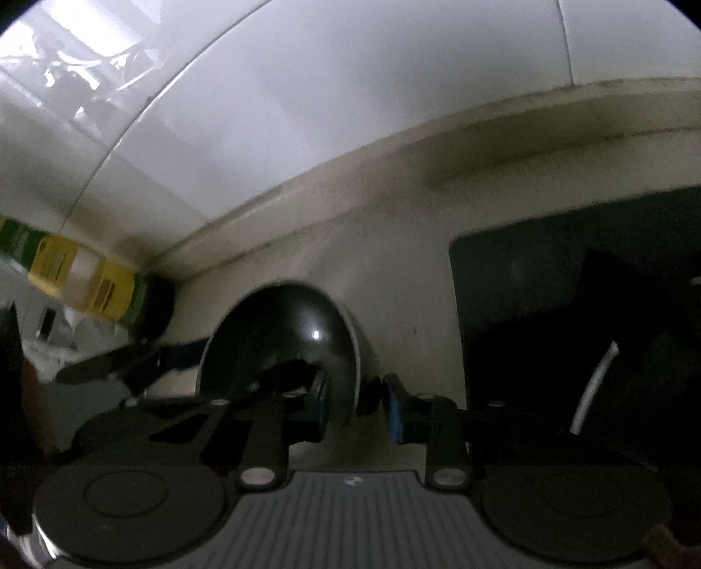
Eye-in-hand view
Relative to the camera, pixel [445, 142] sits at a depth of 191 millimetres.
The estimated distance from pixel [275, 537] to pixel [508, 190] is 216 millimetres.
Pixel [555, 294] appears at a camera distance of 148 millimetres.
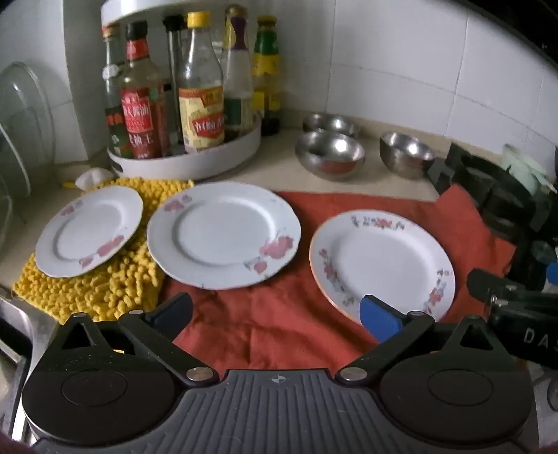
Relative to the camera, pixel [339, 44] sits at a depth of 437 millimetres.
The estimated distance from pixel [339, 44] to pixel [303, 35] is 78 millimetres.
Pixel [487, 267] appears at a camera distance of 251 millimetres.
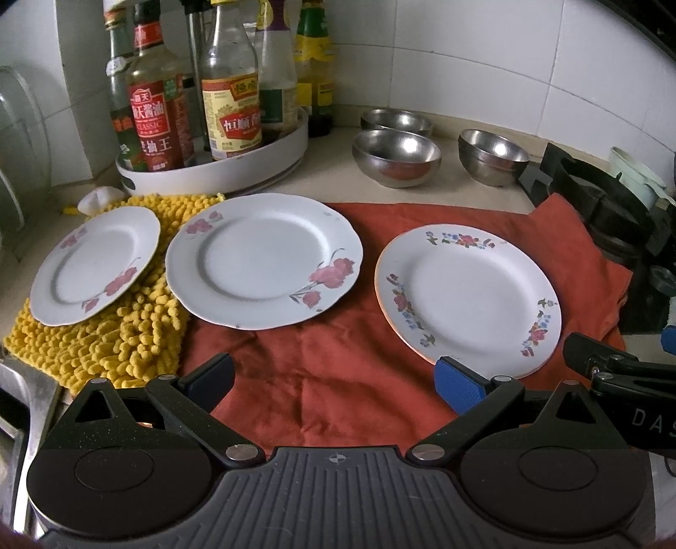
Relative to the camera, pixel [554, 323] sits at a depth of 222 millimetres.
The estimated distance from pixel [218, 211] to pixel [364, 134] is 215 millimetres.
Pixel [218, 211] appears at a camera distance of 301 millimetres.
